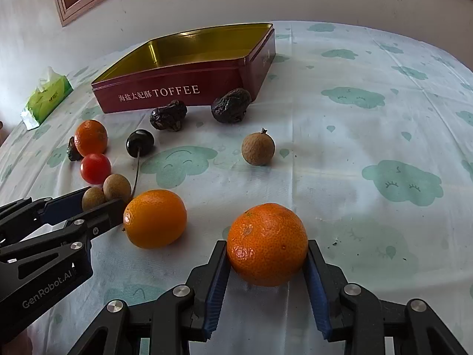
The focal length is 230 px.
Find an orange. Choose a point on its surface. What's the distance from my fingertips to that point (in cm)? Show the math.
Where the fingertips would meet: pixel (268, 252), depth ≈ 12.9 cm
Orange: pixel (268, 242), depth ≈ 9.6 cm
Ahead = object depth - fingertip depth = 9.6 - 12.9 = -3.3 cm
Right of the fingertips ≈ 0.0 cm
Down from the fingertips ≈ -1.4 cm
Straight-line distance = sqrt(ahead^2 + right^2 + down^2) = sqrt((-3.3)^2 + 0.0^2 + (-1.4)^2) = 3.6 cm
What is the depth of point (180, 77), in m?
0.21
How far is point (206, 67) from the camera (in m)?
0.19
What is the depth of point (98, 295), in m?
0.11
